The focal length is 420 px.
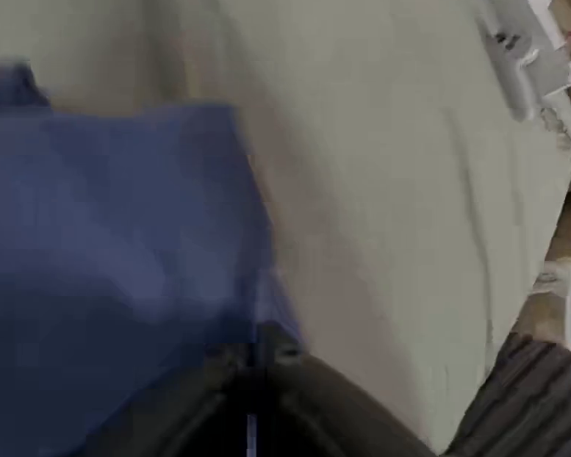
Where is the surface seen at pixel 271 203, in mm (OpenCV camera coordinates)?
(-6, -10, 171)

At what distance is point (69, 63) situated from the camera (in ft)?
0.405

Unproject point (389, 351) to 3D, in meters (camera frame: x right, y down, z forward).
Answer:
(0.052, 0.062, 0.201)

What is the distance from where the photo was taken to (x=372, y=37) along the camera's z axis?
0.259 m

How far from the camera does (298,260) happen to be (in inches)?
6.84

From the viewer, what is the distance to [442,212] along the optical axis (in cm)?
26.3

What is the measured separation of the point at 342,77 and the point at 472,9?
0.379 meters

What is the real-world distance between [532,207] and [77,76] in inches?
17.61

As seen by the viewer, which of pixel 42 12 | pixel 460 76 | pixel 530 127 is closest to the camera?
pixel 42 12

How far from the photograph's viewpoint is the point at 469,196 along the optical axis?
298 millimetres

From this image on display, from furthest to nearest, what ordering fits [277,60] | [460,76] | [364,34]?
[460,76]
[364,34]
[277,60]

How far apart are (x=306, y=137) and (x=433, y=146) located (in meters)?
0.128

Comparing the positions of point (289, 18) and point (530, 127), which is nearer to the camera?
point (289, 18)

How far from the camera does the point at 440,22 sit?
0.361m

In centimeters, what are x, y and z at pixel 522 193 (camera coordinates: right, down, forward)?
(24.6, -2.8, 39.3)

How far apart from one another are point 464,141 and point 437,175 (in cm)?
7.2

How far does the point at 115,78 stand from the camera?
13.4 cm

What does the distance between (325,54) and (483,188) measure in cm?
18.7

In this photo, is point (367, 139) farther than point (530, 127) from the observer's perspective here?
No

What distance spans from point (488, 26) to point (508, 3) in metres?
0.085

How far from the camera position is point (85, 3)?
131mm

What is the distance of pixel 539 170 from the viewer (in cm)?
46.4

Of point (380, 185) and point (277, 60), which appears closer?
point (277, 60)
